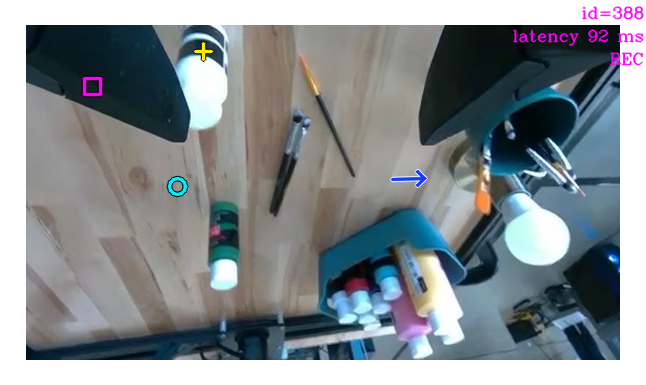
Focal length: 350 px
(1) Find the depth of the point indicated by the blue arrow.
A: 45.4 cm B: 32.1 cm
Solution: A: 45.4 cm
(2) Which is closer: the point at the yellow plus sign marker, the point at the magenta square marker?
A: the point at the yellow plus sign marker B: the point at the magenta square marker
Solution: B: the point at the magenta square marker
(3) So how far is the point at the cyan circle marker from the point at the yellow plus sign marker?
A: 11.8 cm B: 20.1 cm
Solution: B: 20.1 cm
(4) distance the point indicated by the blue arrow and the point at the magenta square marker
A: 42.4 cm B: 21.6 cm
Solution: A: 42.4 cm
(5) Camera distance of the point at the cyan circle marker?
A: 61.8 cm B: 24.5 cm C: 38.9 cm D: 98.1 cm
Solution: C: 38.9 cm
